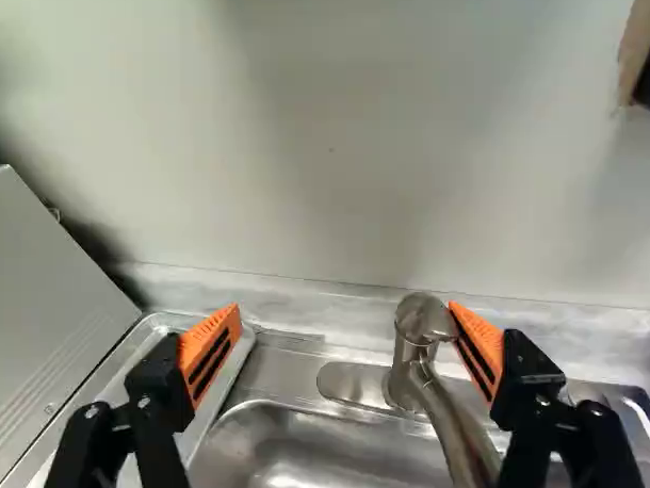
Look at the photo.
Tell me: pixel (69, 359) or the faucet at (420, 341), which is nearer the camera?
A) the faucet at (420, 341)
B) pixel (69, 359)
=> A
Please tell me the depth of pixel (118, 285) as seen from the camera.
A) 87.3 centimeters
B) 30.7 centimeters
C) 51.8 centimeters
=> C
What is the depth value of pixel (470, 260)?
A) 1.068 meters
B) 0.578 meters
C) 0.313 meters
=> C
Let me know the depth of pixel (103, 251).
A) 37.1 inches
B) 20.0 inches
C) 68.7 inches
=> B
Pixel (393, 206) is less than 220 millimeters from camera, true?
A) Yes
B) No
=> B
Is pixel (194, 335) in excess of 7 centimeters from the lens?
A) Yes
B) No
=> A
